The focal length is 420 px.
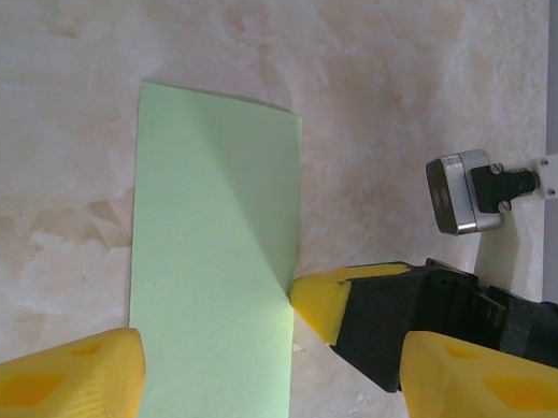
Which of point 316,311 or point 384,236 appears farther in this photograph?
point 384,236

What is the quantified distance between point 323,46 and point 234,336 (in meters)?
0.18

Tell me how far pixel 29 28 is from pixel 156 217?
0.09 metres

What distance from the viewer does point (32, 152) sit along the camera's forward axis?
5.96 inches

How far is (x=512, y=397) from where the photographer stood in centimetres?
7.3

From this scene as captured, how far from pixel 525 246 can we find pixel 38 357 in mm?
201

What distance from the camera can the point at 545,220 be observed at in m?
0.64

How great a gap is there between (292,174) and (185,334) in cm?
10.5

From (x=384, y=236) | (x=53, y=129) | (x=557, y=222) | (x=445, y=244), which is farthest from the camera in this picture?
(x=557, y=222)

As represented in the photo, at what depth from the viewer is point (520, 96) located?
50.6 cm

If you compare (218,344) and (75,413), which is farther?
(218,344)

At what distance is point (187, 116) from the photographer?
0.640ft

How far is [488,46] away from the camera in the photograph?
1.425ft

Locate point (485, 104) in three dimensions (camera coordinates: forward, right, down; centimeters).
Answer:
(43.2, 21.1, -10.7)

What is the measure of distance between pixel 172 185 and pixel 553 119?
25.60 inches

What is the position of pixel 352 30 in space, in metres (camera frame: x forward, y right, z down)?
(0.277, 0.048, -0.118)

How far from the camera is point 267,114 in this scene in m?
0.23

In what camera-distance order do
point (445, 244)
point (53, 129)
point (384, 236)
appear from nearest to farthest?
1. point (53, 129)
2. point (384, 236)
3. point (445, 244)

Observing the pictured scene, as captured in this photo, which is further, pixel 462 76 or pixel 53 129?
pixel 462 76

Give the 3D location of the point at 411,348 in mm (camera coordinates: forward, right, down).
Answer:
(90, 28, 29)

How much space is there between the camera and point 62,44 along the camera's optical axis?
156 mm

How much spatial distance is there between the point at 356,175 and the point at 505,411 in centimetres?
23.1

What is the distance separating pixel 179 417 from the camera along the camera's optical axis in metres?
0.20
